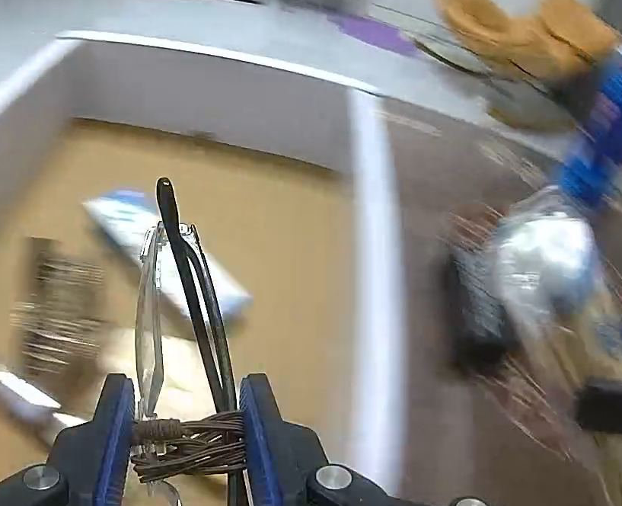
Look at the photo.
Prompt: What's the distance to the surface at column 505, row 209 from the camera position (centimeters)?
Response: 53.0 cm

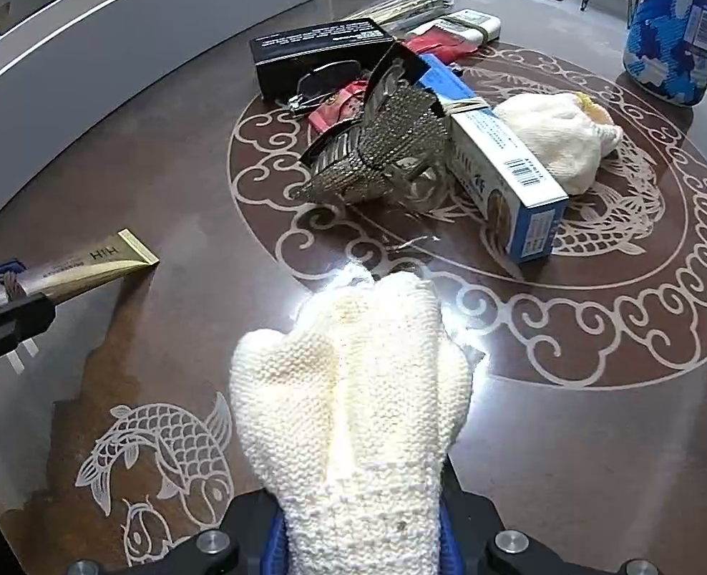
Prompt: What's the distance to the surface at column 692, row 167 from the camera position (centimeters)?
Response: 24.5 cm

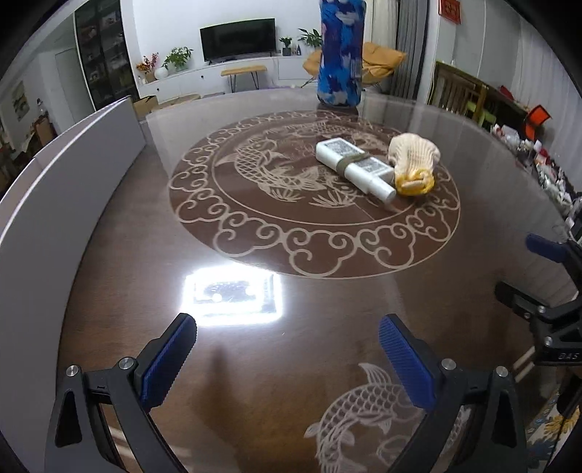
Prompt: What's the distance to the surface at column 266, row 306 from the camera position (centimeters)?
Response: 13.8 cm

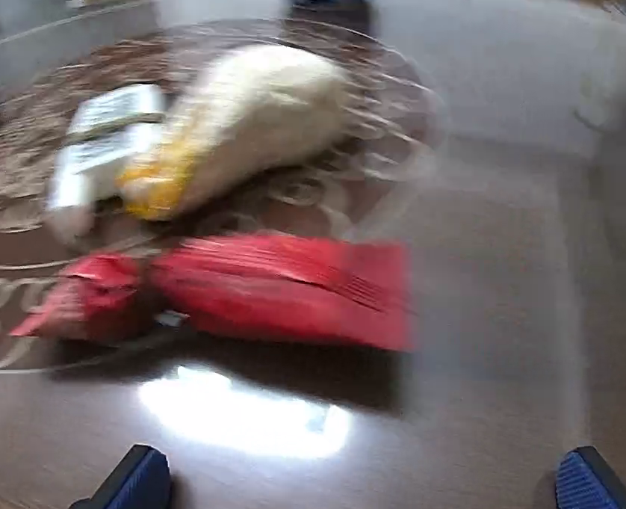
Prompt: What's the distance to the surface at column 488, row 329 from the camera position (centimeters)?
Response: 13.5 cm

